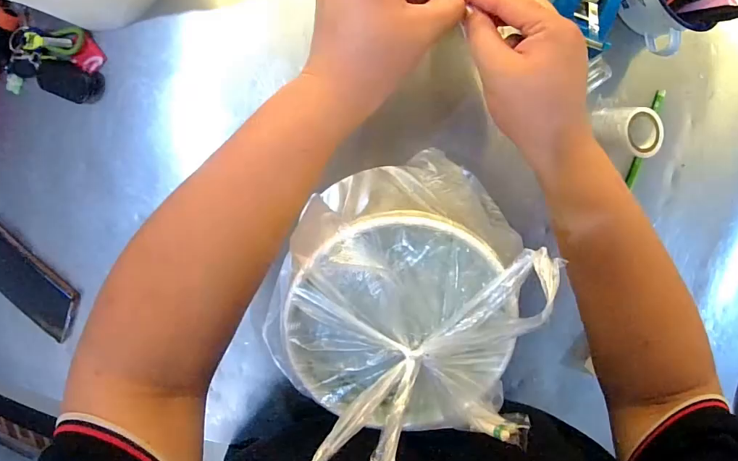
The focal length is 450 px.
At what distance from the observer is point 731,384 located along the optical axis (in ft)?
1.427

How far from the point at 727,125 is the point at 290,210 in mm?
504

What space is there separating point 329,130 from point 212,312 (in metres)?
0.112

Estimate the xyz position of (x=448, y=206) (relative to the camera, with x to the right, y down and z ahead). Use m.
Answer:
(0.044, -0.014, 0.245)

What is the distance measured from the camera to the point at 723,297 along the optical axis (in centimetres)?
40.6

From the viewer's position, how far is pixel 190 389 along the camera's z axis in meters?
0.215

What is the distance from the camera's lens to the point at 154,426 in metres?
0.190

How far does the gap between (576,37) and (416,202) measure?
136mm

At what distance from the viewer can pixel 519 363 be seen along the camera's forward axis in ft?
1.419

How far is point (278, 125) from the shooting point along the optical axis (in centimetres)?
22.6

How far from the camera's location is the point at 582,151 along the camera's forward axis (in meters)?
0.234

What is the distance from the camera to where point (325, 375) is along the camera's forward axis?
22.5cm

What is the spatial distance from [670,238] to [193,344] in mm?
455

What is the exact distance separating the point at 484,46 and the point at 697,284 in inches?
15.17

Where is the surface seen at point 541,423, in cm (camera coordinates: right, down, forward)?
(18.5, 20.8, 42.3)

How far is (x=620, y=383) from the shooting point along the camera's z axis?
26.2cm

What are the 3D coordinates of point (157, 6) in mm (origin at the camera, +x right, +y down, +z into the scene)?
(-207, -218, 359)
